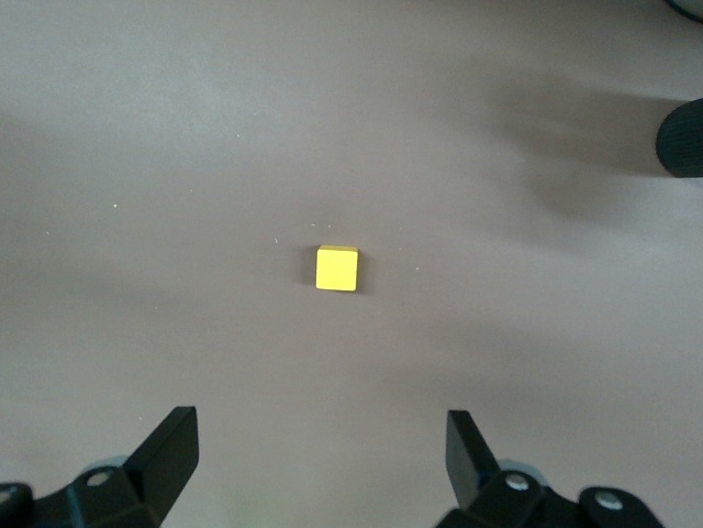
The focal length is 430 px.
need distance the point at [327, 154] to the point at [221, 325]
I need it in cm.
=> 27.6 cm.
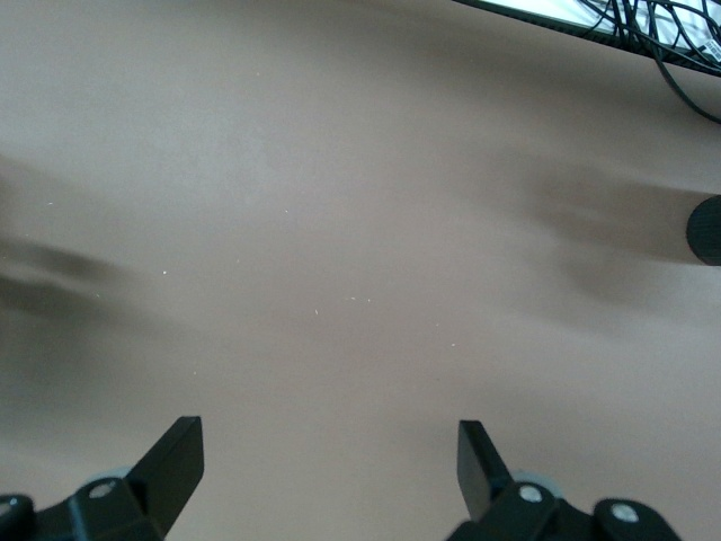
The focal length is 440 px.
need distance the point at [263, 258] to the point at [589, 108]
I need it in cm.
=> 48.4 cm.
